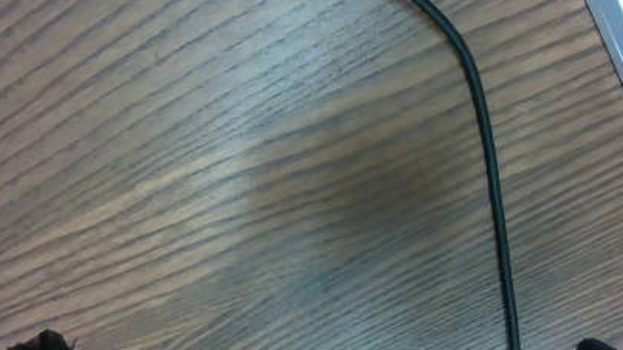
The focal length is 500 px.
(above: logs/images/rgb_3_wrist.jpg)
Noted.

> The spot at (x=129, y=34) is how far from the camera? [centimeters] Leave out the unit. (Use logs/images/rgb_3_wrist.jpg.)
22.3
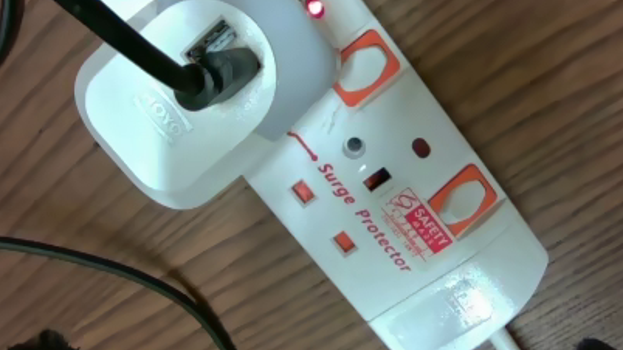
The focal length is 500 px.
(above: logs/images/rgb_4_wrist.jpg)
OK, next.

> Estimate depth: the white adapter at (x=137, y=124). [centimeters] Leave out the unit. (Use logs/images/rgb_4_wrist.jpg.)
13.1
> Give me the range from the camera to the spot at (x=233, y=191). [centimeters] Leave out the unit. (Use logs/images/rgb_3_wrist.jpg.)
23.2
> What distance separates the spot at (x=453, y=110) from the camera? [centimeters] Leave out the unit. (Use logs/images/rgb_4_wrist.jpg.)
17.7
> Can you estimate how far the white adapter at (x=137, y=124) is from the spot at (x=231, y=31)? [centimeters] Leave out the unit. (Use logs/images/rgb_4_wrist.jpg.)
3.5
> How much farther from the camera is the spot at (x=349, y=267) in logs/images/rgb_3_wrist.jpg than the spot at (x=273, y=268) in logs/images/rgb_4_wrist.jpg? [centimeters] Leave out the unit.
3.2
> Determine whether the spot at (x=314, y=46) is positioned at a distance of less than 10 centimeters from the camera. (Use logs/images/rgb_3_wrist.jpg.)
No.
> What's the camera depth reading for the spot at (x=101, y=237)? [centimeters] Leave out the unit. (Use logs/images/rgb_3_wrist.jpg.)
24.0
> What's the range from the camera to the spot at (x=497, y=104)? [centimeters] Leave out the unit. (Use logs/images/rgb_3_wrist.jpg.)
21.8
